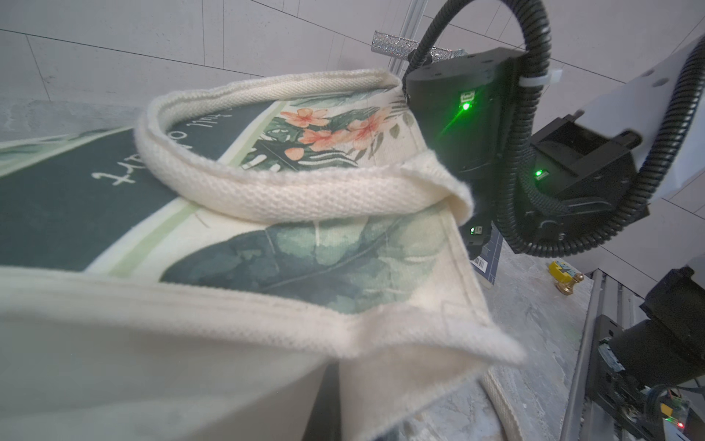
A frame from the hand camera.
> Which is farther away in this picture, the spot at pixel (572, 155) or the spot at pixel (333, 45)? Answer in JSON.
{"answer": "spot at pixel (333, 45)"}
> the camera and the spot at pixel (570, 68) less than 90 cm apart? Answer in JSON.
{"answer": true}
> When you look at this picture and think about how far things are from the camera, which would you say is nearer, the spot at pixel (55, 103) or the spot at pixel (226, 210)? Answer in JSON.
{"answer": "spot at pixel (226, 210)"}
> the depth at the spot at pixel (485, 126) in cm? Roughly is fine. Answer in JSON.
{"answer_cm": 12}
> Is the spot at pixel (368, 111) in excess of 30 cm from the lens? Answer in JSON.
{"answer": false}
